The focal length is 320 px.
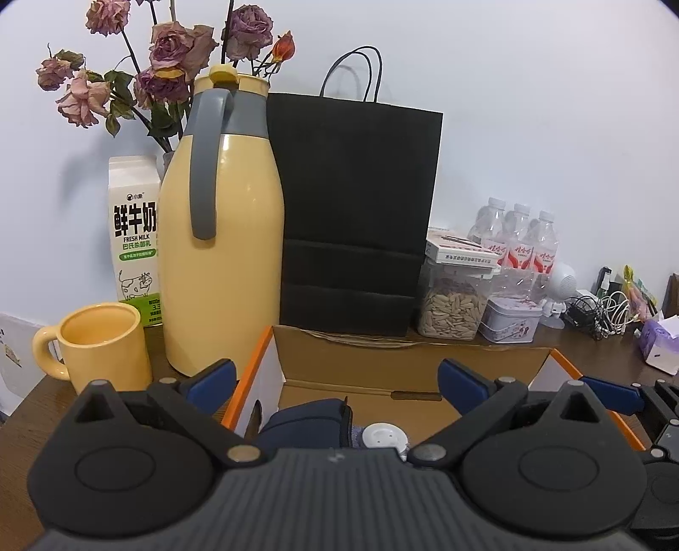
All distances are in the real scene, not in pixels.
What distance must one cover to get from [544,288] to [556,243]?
9.5 centimetres

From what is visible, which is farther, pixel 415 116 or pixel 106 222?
pixel 106 222

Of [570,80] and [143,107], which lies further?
[570,80]

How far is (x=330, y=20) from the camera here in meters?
0.402

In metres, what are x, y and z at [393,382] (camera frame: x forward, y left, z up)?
(0.322, -0.059, -0.105)

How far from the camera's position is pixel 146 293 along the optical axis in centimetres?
37.2

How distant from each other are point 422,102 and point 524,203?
280mm

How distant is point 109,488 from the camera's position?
0.126 feet

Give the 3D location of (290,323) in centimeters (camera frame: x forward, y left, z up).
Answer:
(45.2, 6.9, -5.8)

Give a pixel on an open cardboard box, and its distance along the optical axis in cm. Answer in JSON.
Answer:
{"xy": [408, 360], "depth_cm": 31.2}

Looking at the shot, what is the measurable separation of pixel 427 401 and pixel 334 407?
147 mm

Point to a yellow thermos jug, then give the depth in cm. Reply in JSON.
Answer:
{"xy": [221, 237], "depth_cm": 26.1}

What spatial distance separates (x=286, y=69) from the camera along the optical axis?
0.431m

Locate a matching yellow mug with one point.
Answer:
(102, 343)

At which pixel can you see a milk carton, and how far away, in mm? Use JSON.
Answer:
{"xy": [134, 237], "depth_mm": 339}

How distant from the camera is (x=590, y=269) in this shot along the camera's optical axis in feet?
1.963

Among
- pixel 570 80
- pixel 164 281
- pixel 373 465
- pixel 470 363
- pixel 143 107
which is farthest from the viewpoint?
pixel 570 80

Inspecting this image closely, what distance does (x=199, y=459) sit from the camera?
0.054 m

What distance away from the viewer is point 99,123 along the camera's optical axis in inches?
16.58

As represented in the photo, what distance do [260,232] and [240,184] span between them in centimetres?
4.9

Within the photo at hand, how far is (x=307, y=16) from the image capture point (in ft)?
1.298

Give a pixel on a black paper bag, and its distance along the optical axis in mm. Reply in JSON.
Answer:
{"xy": [352, 212], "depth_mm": 414}
